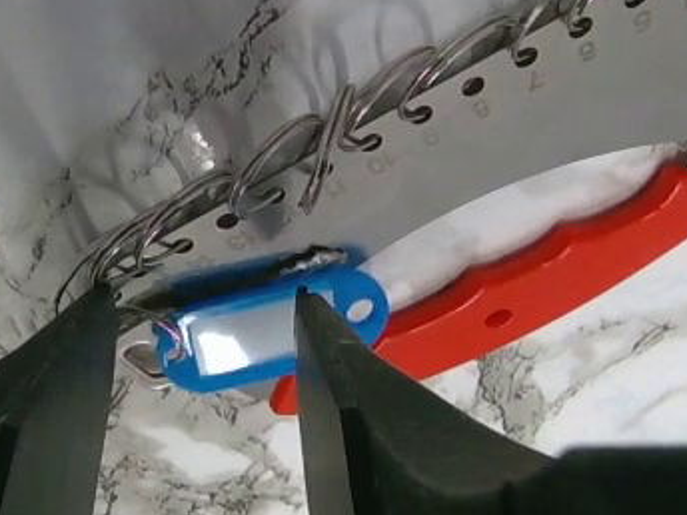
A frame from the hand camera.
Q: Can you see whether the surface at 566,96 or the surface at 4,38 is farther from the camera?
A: the surface at 566,96
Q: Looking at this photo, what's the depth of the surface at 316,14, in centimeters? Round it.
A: about 12 centimeters
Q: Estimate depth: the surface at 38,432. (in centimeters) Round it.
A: about 9 centimeters
